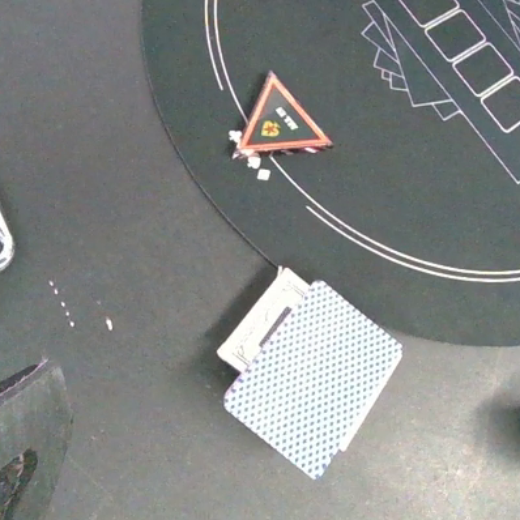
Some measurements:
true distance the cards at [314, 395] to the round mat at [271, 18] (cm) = 26.5
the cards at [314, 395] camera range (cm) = 27.5
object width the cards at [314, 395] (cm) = 8.7
